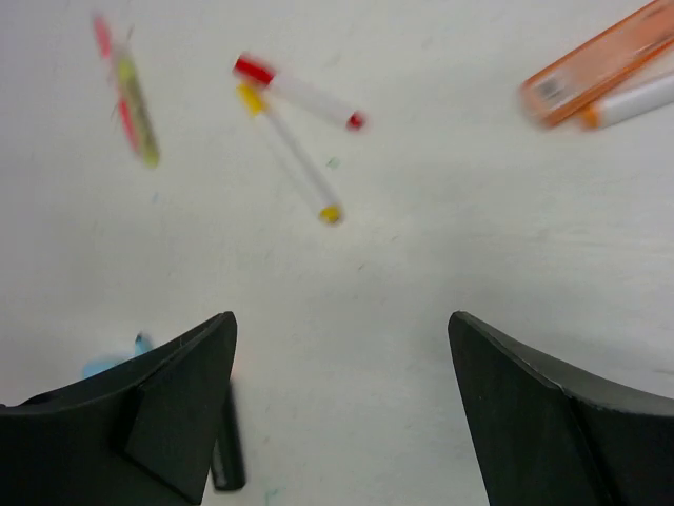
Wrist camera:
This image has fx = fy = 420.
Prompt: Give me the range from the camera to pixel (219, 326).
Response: Approximately 13 cm.

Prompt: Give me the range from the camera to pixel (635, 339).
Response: Approximately 19 cm.

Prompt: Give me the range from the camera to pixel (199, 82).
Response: Approximately 31 cm.

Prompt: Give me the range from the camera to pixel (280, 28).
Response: Approximately 29 cm.

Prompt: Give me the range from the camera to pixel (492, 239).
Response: Approximately 22 cm.

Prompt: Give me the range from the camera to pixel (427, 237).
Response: Approximately 24 cm.

